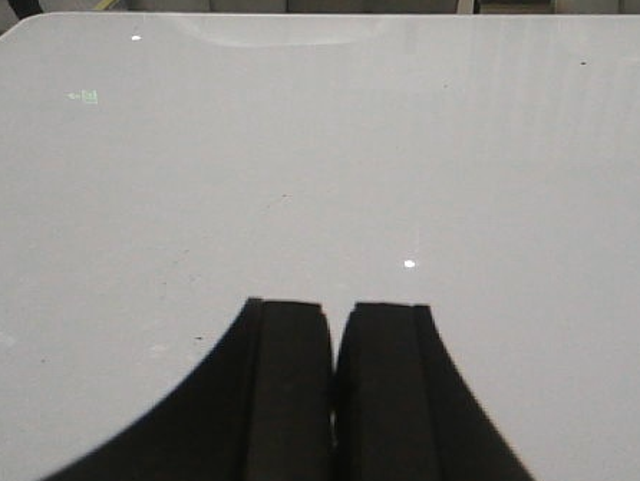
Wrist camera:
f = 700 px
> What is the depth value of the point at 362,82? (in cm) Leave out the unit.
67.6
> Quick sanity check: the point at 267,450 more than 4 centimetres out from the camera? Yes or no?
Yes
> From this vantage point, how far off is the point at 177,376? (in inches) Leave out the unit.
13.4
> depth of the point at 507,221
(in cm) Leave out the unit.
45.7
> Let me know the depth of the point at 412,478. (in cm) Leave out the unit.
7.7
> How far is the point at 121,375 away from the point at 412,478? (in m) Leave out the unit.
0.287
